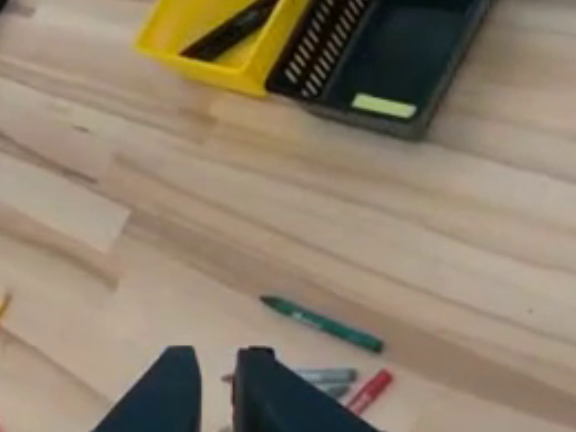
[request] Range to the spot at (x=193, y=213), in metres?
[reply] Approximately 0.548 m.
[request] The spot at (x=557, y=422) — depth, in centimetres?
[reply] Approximately 40.5 cm.
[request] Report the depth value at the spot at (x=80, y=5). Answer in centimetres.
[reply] Approximately 70.8 cm.
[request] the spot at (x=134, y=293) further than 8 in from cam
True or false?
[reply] True.
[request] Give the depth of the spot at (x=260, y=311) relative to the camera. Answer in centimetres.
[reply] Approximately 49.4 cm.
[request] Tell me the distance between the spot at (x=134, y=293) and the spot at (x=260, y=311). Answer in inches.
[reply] Approximately 4.2 in.
